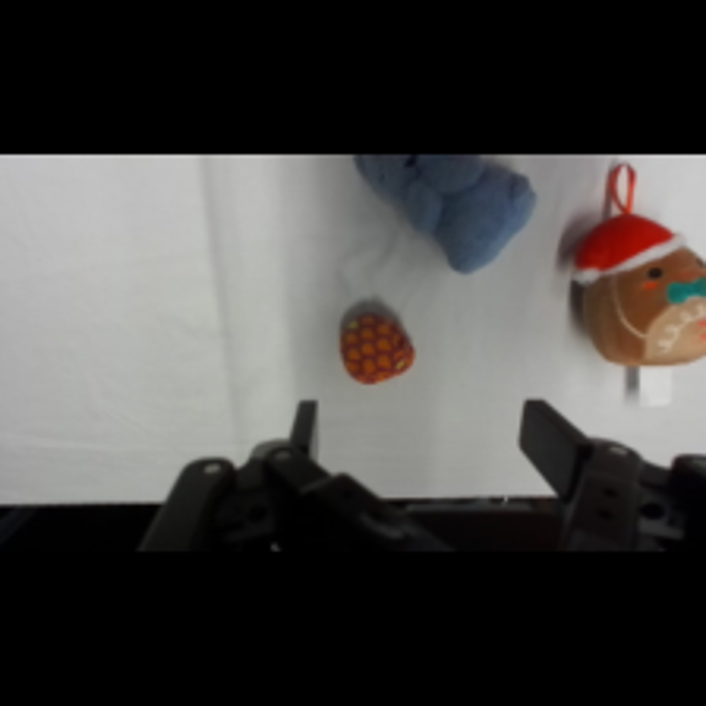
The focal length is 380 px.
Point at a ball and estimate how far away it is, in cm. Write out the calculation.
Position in the image: (376, 345)
Edges: (341, 349), (411, 349)
Size in the image = 411 - 341 = 70 px
Actual size ≈ 6.3 cm
Distance from the camera = focal length · actual size / size in the image = 380 · 6.3 / 70 = 34.2 cm
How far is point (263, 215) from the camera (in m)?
0.340
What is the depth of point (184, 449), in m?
0.436
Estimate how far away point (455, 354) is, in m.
0.381
